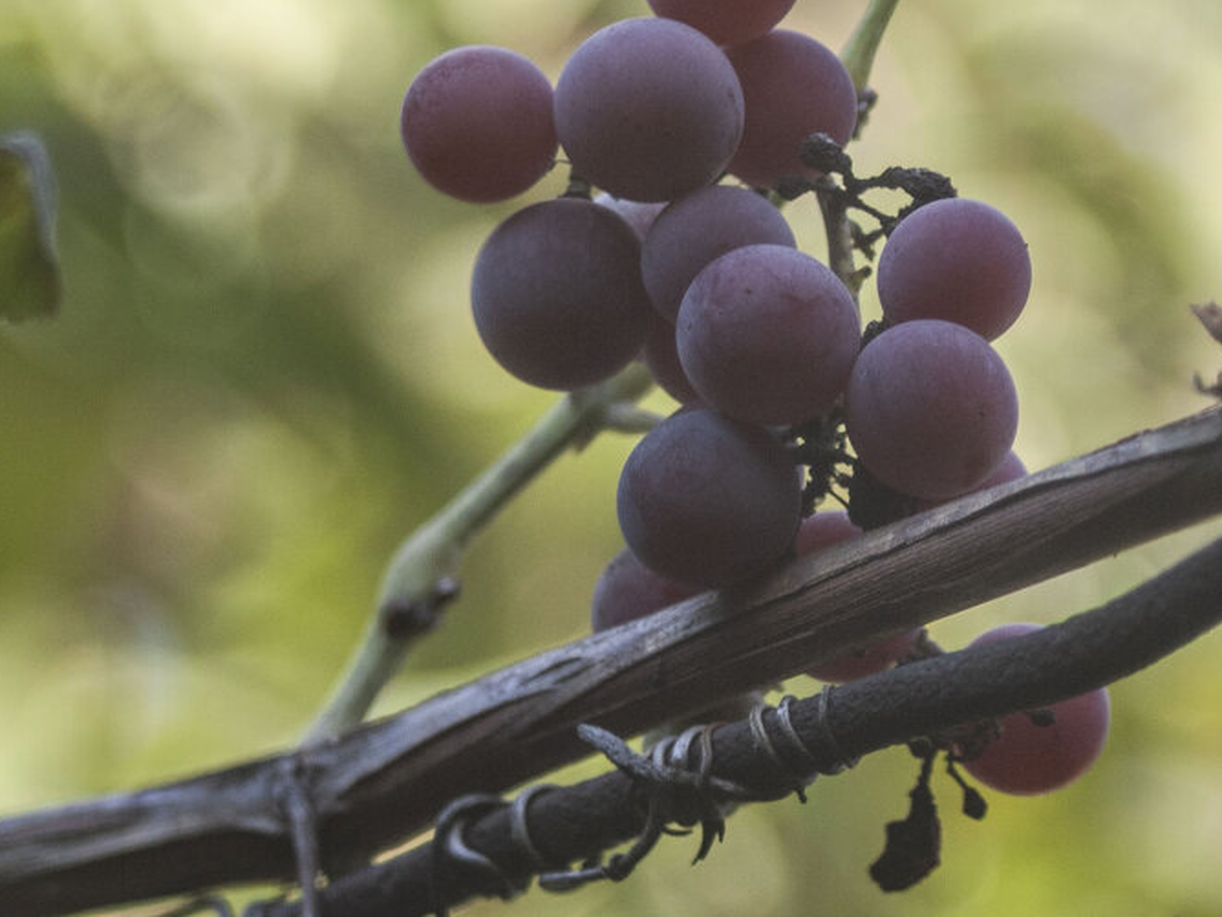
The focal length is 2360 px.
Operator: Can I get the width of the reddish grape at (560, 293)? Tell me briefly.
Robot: For the reddish grape at (560, 293), the width is 1.7 cm.
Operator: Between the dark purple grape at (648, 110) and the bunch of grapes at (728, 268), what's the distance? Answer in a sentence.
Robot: distance from the dark purple grape at (648, 110) to the bunch of grapes at (728, 268) is roughly 1.6 cm
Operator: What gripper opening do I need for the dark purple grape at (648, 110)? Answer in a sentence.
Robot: The physical width of the dark purple grape at (648, 110) comes out to 1.6 cm.
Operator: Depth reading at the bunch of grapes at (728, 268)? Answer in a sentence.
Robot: From where the picture was taken, the bunch of grapes at (728, 268) is about 19.5 cm away.
